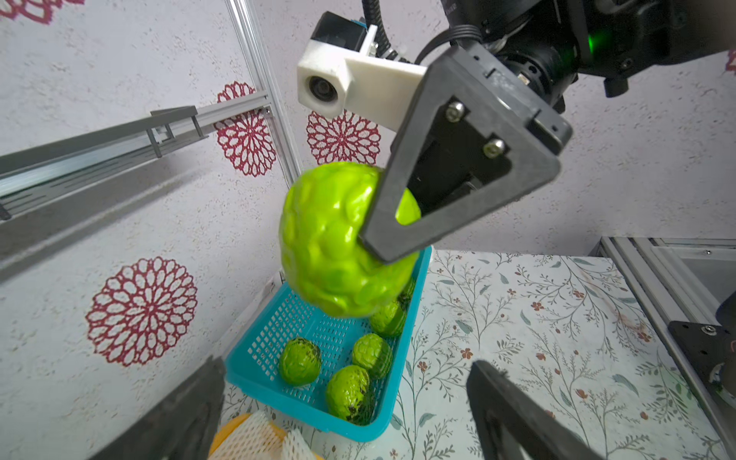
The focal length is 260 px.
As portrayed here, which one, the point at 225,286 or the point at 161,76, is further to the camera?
the point at 225,286

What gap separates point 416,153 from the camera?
0.326 feet

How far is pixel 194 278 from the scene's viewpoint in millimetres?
509

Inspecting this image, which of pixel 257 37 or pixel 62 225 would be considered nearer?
pixel 62 225

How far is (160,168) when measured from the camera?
1.504 feet

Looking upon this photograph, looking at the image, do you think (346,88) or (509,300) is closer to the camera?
(346,88)

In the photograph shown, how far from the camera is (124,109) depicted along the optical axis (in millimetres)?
404

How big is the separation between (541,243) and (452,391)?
0.426m

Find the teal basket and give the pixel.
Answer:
[278, 393]

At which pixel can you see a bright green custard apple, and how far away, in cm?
(338, 239), 9.7 cm

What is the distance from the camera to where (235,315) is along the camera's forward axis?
0.589 m

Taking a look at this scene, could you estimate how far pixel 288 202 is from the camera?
0.364ft

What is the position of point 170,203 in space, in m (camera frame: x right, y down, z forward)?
(-0.329, -0.041, 0.472)

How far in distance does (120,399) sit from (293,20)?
72.8 cm

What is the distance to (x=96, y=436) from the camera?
0.376 meters

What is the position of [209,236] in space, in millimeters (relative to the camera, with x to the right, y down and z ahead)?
(-293, 18, 540)

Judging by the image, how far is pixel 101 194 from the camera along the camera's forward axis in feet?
1.266

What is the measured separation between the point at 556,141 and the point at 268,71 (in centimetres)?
67.3

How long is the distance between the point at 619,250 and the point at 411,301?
1.554 feet
